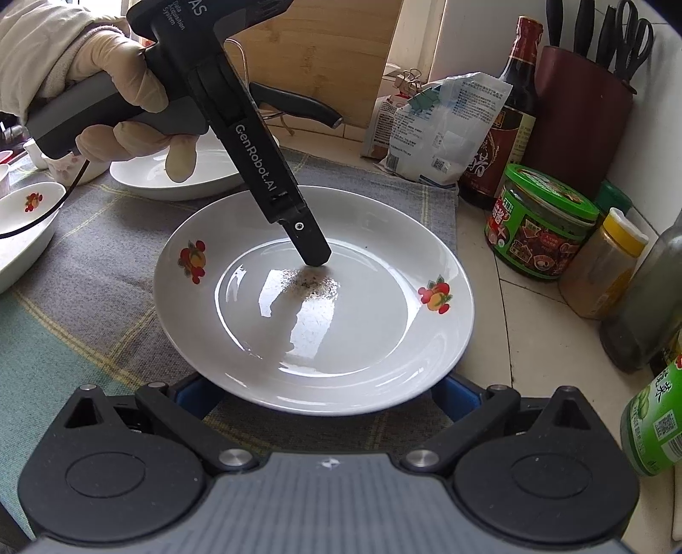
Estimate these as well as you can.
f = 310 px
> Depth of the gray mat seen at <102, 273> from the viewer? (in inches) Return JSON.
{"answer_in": 7.5}
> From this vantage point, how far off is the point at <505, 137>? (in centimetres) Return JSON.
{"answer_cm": 27.8}
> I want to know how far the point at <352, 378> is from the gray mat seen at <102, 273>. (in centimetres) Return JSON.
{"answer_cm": 19.4}
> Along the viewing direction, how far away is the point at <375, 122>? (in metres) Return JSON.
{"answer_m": 0.366}
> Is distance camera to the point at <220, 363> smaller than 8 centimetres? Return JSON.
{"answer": false}
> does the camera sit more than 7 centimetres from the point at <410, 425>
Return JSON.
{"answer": true}
